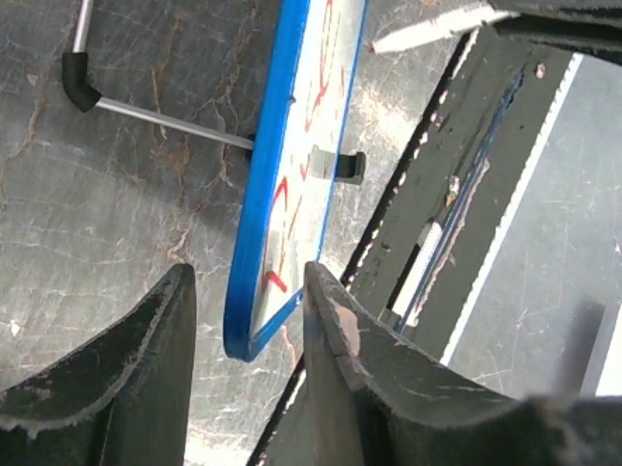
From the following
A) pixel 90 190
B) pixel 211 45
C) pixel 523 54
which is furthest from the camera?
pixel 523 54

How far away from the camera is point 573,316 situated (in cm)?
57.8

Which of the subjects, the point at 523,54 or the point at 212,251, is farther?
the point at 523,54

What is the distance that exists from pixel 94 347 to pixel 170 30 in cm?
21.8

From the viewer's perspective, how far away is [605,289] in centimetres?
61.8

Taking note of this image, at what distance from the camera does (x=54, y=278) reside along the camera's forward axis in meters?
0.258

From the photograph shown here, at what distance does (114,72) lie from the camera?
261mm

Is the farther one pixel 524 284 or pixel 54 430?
pixel 524 284

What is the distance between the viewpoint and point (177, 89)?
283 mm

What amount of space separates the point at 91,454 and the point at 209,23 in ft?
0.882

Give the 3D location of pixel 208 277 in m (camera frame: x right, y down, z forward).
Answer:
(-0.054, 0.023, 0.312)

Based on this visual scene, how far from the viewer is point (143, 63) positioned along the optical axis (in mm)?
269

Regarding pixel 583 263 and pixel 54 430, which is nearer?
pixel 54 430

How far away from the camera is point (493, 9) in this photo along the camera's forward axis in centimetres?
24.6

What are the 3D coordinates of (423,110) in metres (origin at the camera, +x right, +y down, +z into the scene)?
(0.073, -0.082, 0.406)

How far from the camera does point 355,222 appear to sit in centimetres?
37.9

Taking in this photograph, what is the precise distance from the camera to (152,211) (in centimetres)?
28.5

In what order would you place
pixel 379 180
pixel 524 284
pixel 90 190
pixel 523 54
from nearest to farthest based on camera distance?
pixel 90 190
pixel 379 180
pixel 523 54
pixel 524 284

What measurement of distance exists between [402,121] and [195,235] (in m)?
0.164

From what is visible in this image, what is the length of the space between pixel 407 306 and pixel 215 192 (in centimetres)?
17.6

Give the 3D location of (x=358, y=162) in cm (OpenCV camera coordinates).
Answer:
(2.5, -3.8, 32.7)

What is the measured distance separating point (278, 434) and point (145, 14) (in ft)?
0.799

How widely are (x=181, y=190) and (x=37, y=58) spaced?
0.090 meters
